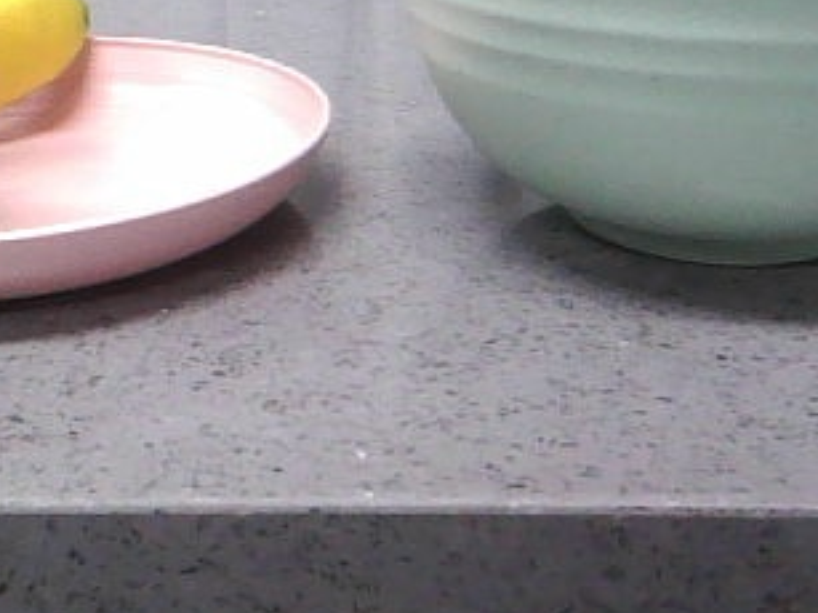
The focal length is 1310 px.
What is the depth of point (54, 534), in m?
0.253
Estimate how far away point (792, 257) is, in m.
0.351
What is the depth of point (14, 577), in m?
0.257
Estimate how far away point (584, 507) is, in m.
0.251
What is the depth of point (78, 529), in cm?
25.3
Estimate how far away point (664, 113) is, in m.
0.294
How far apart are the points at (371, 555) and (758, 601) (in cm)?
7.7
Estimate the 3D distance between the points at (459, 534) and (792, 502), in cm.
6.4
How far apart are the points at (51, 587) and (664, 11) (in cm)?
17.4
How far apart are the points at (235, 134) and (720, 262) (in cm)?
17.5
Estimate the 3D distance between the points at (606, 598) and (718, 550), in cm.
2.4
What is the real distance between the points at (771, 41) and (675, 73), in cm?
2.1
